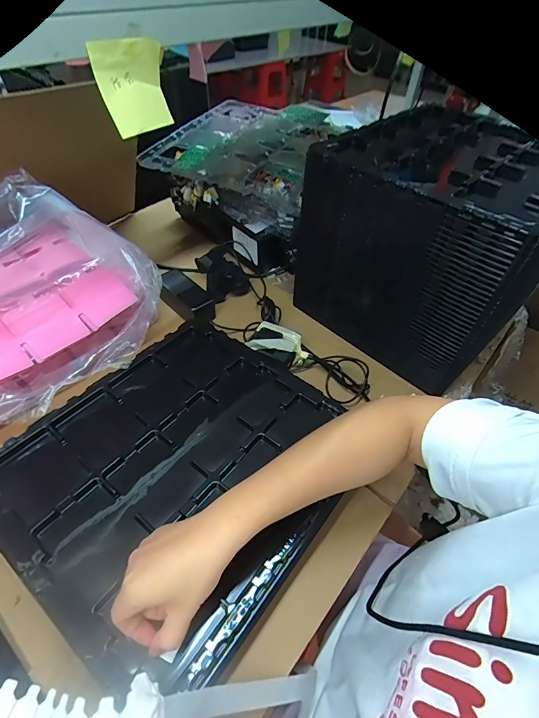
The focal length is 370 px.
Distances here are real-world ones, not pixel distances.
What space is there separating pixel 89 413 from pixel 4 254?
30.4cm

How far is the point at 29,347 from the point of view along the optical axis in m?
0.50

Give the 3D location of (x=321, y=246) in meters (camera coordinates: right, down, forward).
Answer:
(0.090, -0.196, 0.645)

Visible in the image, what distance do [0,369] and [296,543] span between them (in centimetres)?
42.4

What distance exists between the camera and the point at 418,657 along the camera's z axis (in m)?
0.28

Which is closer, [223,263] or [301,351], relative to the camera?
[301,351]

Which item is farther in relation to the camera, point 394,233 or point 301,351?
point 301,351

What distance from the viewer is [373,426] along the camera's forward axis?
36.5 centimetres

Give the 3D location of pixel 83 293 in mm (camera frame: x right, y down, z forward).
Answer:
(-278, -99, 554)

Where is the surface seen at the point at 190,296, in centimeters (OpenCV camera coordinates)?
(-15.2, -12.0, 71.7)

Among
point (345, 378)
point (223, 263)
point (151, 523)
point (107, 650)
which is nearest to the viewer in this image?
point (107, 650)

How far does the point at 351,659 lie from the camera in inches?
16.43

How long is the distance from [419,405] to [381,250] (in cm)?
27.3

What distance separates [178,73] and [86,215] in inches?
21.00

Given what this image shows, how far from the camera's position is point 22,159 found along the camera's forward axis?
0.80 meters

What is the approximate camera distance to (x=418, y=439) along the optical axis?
361 millimetres

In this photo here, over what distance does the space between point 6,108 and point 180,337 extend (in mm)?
613

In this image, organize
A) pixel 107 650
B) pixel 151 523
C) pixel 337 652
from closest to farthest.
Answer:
pixel 107 650
pixel 151 523
pixel 337 652

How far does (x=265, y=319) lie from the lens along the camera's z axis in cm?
66.7

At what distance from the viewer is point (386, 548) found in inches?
22.49

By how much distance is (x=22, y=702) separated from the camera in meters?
0.29

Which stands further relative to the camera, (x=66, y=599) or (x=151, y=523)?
(x=151, y=523)

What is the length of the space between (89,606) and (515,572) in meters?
0.37
